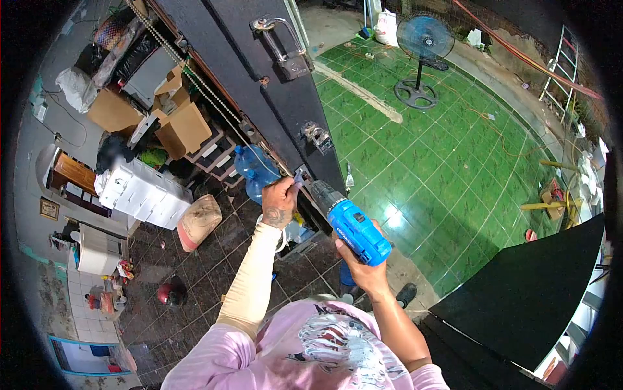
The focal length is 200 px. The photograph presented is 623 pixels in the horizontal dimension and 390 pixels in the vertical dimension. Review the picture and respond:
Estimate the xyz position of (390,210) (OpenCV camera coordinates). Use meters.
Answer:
(0.566, 0.094, 1.384)

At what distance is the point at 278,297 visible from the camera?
1.381 m

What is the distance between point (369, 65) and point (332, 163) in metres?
2.202

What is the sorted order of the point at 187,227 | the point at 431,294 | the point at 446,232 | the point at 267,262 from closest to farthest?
the point at 267,262
the point at 431,294
the point at 446,232
the point at 187,227

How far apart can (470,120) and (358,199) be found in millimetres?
1477

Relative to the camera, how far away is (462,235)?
120.7 centimetres

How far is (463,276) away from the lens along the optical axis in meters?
1.106

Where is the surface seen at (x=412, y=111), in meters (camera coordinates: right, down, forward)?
(0.948, -0.817, 1.610)

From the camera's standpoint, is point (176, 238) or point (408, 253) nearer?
point (408, 253)

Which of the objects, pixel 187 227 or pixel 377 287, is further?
pixel 187 227

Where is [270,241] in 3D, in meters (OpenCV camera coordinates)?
(-0.084, 0.087, 0.388)

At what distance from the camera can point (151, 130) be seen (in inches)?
49.17

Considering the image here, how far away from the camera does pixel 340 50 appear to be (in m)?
2.173

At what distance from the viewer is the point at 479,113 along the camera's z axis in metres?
1.445

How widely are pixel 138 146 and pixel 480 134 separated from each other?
3187 millimetres

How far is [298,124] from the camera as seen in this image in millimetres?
301

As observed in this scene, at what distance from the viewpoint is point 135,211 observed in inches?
53.46

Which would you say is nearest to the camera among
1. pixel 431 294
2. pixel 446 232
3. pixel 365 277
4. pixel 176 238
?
pixel 365 277

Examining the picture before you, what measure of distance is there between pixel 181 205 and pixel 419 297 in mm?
2258

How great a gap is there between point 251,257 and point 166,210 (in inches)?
72.39

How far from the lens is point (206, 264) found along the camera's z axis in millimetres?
1627

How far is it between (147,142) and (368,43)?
2960mm

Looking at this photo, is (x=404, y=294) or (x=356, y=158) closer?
(x=404, y=294)
